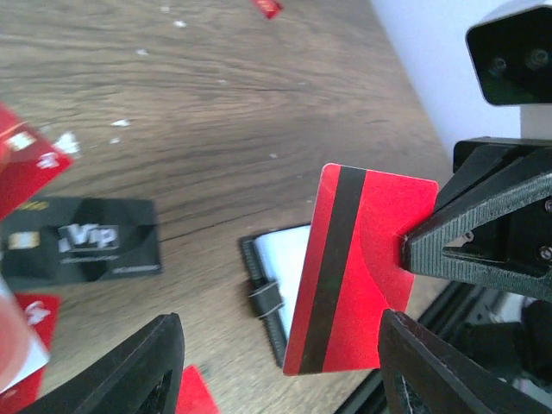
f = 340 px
Q1. In the real world, how long is the red card near <354, 278> (m)? Format: JSON
A1. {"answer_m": 0.082}

Q2. How far away from the viewer does the red card near <354, 278> sit (m)? Format: JSON
A2. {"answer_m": 0.134}

Q3. Tell me how far into the scene the black VIP card near <60, 241> sits, measured from the camera. In m, please. Format: JSON
A3. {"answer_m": 0.195}

